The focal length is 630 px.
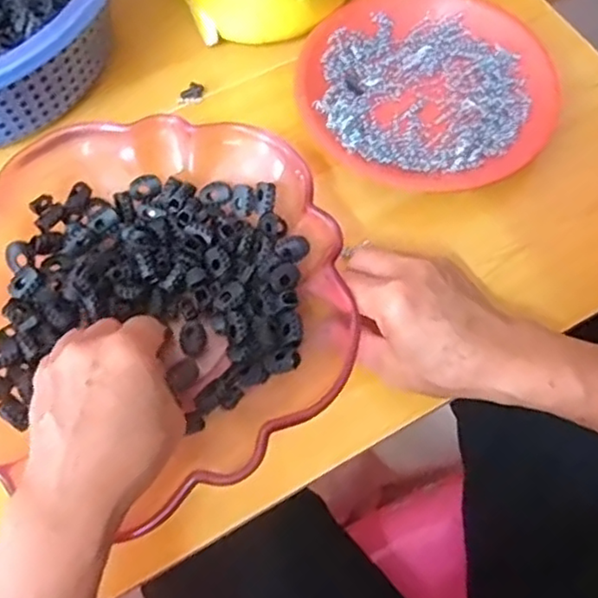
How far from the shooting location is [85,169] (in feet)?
1.402

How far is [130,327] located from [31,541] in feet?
0.347

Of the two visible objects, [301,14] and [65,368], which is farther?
[301,14]

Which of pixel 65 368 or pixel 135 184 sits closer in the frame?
pixel 65 368

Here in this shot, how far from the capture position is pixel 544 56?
466 mm

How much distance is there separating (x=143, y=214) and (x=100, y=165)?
43 millimetres

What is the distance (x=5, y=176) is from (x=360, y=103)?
257 millimetres

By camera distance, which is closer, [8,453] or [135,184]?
[8,453]

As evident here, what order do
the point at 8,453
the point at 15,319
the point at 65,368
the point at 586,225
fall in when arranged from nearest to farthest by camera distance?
the point at 65,368
the point at 8,453
the point at 15,319
the point at 586,225

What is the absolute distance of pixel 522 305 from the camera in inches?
16.96

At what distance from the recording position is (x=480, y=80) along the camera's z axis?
18.76 inches

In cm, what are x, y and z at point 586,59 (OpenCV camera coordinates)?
(23.5, -19.7, 49.2)

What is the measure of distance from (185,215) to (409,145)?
0.566 ft

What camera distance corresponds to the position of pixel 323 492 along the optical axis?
727 mm

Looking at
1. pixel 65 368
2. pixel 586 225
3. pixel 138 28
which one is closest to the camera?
pixel 65 368

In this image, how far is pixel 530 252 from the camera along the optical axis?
44.3 cm

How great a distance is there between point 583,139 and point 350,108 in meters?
0.179

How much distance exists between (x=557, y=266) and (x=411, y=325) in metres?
0.155

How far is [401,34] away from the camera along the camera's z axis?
19.76 inches

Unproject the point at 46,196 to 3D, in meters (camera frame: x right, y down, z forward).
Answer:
(-0.169, -0.070, 0.424)

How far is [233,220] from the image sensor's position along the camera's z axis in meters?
0.428

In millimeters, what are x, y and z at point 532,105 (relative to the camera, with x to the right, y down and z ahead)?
(176, -147, 459)

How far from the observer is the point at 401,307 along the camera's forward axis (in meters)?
0.347
